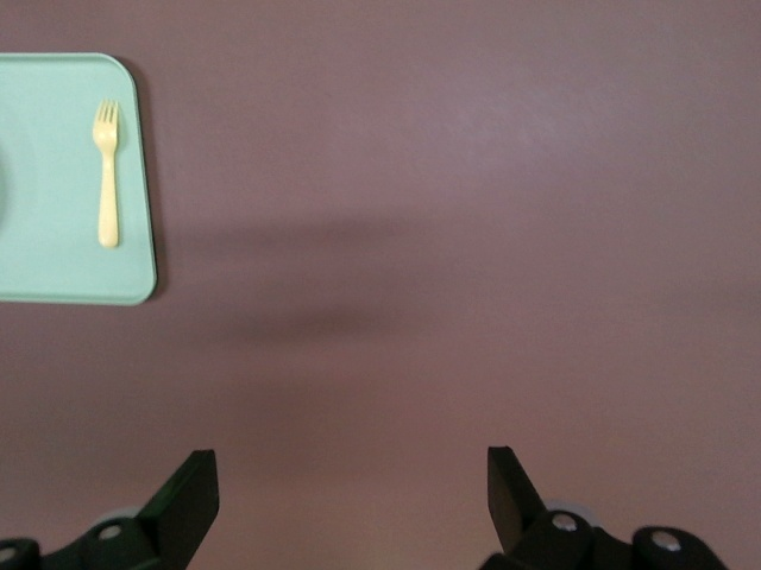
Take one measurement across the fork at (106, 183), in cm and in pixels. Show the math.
Physical span ≈ 15.9 cm
Edges: (106, 99), (106, 247)
Apparent span = 247 - 99 = 148 px
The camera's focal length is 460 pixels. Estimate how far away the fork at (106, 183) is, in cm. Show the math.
Distance from the camera = focal length * physical span / apparent span = 460 * 15.9 / 148 = 49.4 cm
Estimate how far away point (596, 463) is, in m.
0.540
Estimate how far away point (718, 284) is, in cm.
47.7
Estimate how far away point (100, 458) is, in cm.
59.7
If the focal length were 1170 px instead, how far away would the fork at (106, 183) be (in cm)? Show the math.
Distance from the camera = focal length * physical span / apparent span = 1170 * 15.9 / 148 = 125.7 cm
